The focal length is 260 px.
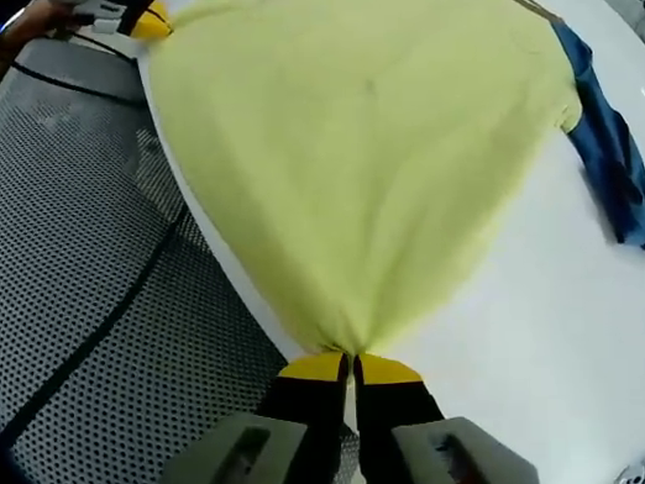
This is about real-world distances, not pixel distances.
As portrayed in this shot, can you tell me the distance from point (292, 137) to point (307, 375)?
0.114 metres

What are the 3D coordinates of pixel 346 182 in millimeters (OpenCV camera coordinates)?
(12, -29, 126)

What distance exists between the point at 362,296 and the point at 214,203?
95 mm

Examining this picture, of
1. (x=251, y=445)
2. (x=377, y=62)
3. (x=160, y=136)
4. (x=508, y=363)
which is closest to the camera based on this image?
(x=251, y=445)

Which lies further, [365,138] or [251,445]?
[365,138]

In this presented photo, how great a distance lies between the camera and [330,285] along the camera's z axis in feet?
0.410

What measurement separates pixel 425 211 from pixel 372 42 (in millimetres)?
118

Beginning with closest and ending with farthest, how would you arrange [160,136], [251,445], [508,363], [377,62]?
[251,445], [508,363], [377,62], [160,136]

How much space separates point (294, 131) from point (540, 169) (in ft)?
0.494

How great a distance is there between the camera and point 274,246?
0.130 metres

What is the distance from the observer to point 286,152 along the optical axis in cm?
13.1

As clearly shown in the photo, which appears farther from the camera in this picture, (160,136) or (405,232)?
(160,136)

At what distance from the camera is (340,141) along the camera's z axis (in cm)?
12.7

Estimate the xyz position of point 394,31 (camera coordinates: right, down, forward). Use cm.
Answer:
(4.6, -14.5, 13.1)

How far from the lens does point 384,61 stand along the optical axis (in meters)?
0.128

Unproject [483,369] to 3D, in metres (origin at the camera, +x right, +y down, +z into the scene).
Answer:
(0.083, 0.069, 0.107)

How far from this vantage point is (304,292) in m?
0.126

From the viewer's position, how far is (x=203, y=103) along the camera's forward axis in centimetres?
14.6

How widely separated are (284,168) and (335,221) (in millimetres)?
38

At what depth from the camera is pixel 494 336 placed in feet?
0.356

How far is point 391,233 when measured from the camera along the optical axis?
0.123 meters

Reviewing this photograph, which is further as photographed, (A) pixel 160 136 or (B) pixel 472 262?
(A) pixel 160 136

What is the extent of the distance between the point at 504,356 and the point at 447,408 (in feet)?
0.137
